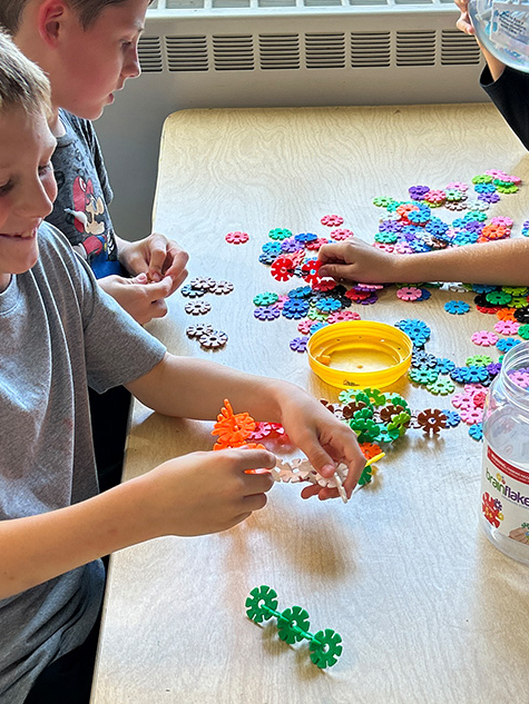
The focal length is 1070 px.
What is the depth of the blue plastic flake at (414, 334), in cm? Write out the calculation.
Edge pixels: (398, 320), (422, 347)
Physical size ≈ 4.8 cm
Apparent size = √((422 − 398)² + (347 − 320)²) = 36 px
Depth = focal length × physical size ÷ apparent size = 1070 × 4.8 ÷ 36 = 142.7 cm
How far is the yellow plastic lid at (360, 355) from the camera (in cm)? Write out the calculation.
Edge pixels: (307, 354), (411, 356)
Physical size ≈ 13.1 cm
Apparent size = √((411 − 307)² + (356 − 354)²) = 104 px
Depth = focal length × physical size ÷ apparent size = 1070 × 13.1 ÷ 104 = 134.8 cm
